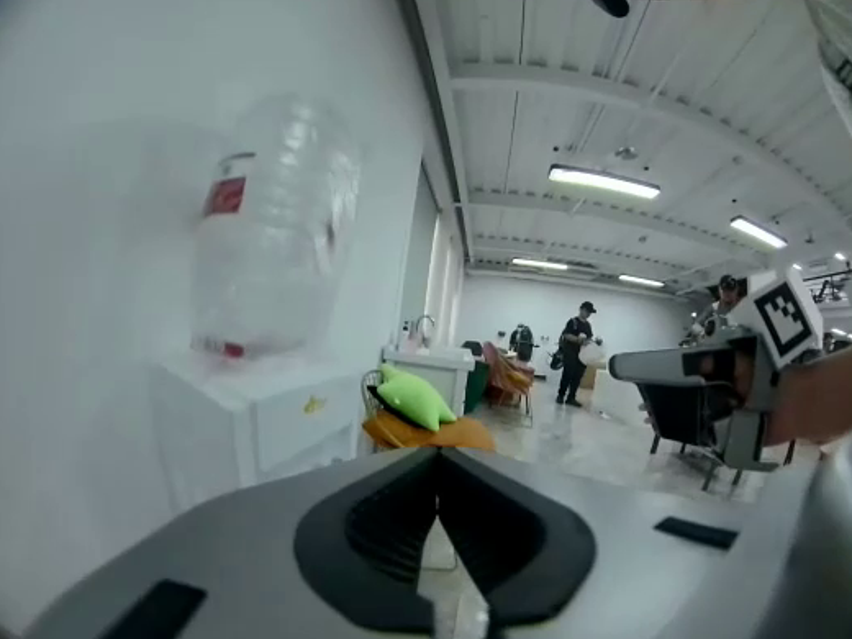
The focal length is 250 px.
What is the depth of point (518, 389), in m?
2.86
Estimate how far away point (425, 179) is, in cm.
239.3
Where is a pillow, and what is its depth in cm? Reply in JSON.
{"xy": [405, 392], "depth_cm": 91.7}
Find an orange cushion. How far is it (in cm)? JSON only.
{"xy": [387, 430], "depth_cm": 82.0}
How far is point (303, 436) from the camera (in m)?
0.34
